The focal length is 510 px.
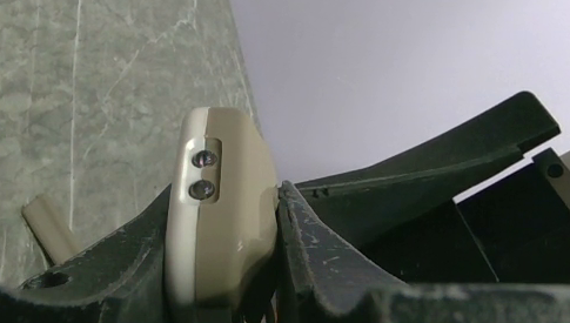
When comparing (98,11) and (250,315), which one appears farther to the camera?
(98,11)

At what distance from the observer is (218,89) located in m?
0.64

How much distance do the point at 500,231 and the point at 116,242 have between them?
0.17m

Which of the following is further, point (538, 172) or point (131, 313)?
point (538, 172)

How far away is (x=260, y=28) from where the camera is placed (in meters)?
0.82

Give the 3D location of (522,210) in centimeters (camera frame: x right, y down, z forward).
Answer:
(9.7, 2.0, 21.5)

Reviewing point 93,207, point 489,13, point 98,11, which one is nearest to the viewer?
point 93,207

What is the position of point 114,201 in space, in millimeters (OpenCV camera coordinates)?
(-127, 29, 373)

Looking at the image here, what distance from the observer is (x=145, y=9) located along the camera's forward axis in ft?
1.62

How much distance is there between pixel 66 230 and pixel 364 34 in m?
0.59

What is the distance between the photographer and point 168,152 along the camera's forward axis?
473 millimetres

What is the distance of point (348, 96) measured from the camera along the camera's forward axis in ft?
2.59

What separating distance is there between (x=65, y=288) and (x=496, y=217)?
0.619 feet

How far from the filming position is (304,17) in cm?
80.0

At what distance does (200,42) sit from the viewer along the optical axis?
62.0cm

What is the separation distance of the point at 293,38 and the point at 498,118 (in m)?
0.63

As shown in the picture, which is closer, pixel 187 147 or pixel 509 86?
pixel 187 147

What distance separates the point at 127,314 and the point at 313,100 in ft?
2.46

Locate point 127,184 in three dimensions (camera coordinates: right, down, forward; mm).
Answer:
(-124, 18, 394)

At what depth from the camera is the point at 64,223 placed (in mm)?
309

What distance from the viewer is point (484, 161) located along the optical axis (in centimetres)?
19.6

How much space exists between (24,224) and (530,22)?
2.317 ft

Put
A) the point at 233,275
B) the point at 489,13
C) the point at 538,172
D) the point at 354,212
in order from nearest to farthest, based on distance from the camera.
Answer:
1. the point at 233,275
2. the point at 354,212
3. the point at 538,172
4. the point at 489,13
